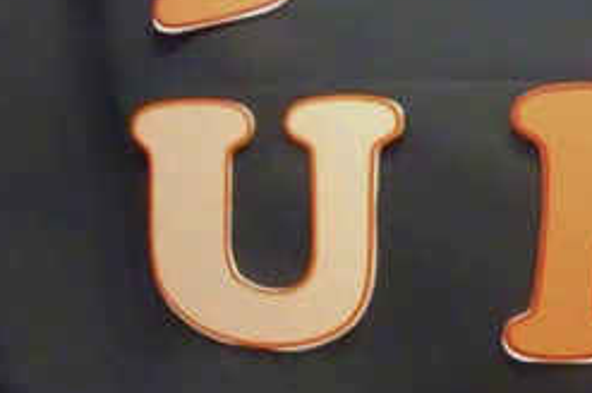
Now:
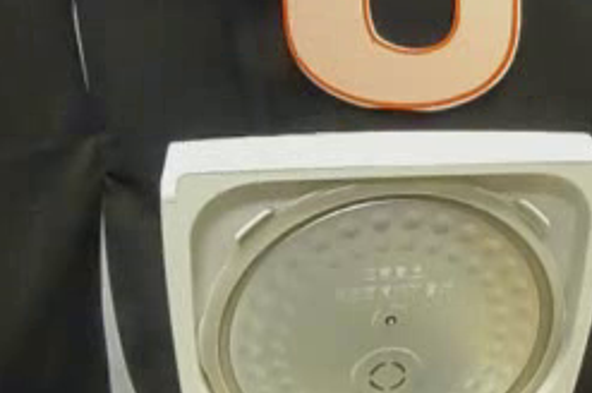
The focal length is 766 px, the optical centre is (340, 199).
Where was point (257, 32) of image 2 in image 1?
[129, 257]
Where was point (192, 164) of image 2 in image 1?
out of view
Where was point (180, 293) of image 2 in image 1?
out of view
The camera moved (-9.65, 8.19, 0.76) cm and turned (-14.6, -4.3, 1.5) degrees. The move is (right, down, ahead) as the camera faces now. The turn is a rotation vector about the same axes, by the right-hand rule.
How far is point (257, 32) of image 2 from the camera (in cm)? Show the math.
In image 1: (129, 257)
Lens distortion: too large to triangulate
Depth by eye: about 95.0 cm
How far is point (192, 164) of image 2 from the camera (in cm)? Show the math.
In image 1: out of view, so can't triangulate
Depth by eye: about 35.9 cm
